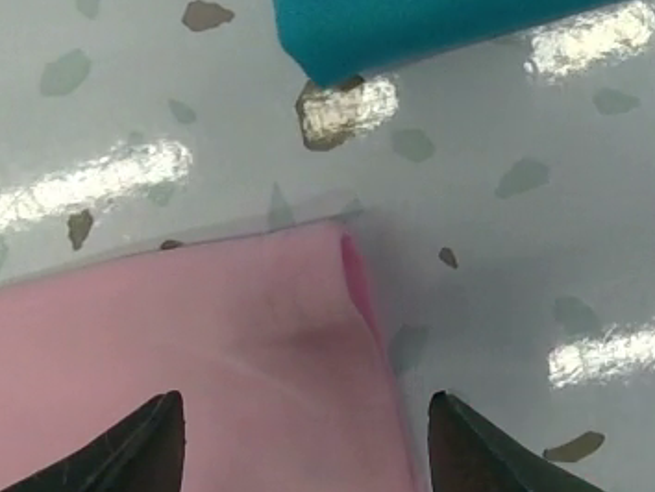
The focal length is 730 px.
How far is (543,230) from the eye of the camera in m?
0.159

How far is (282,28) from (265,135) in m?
0.035

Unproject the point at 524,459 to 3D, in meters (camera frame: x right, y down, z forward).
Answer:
(0.029, 0.031, 0.104)

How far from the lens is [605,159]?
15.4cm

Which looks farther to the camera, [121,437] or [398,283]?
[398,283]

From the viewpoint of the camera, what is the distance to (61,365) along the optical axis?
184 millimetres

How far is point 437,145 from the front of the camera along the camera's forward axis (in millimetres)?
159

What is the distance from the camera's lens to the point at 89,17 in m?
0.166

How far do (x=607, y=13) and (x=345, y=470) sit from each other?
4.58 inches

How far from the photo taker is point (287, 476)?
17.9 centimetres

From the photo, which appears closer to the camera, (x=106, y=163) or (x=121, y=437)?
(x=121, y=437)

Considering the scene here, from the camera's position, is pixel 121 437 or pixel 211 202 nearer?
pixel 121 437

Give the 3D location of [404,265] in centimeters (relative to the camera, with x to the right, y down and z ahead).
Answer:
(1.7, 0.5, 16.5)

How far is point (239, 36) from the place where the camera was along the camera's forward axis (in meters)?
0.162

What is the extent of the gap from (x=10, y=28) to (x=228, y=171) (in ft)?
0.196

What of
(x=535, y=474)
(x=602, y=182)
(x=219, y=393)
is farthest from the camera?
(x=219, y=393)

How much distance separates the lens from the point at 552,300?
0.529ft

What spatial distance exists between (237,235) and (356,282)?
2.9 cm

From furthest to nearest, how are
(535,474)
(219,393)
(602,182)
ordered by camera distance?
(219,393) → (602,182) → (535,474)

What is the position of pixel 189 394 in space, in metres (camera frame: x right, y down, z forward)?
(-0.035, 0.037, 0.179)

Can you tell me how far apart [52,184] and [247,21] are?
6.0 cm

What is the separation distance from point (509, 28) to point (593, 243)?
4.8cm

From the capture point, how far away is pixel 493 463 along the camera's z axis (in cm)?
10.2
